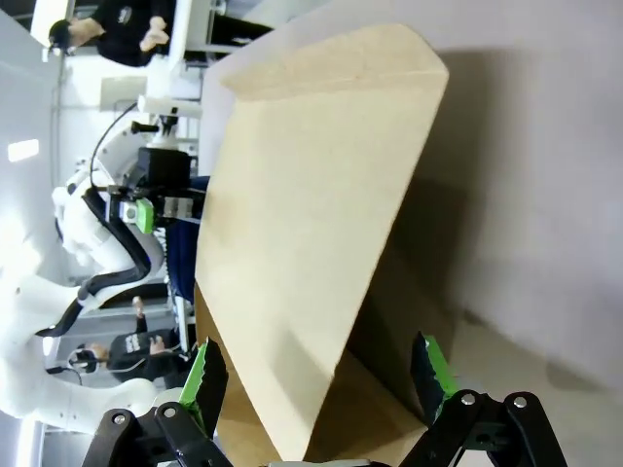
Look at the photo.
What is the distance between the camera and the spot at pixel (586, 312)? It's about 0.102 m away.
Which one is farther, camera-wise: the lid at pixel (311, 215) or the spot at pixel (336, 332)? It's the lid at pixel (311, 215).
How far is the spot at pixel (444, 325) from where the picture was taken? The depth is 0.173 m.
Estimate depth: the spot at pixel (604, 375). Somewhere near 0.092 m.
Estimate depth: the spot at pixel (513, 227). The spot at pixel (513, 227) sits about 0.133 m away.
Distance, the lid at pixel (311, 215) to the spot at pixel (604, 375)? Around 0.141 m, point to point.
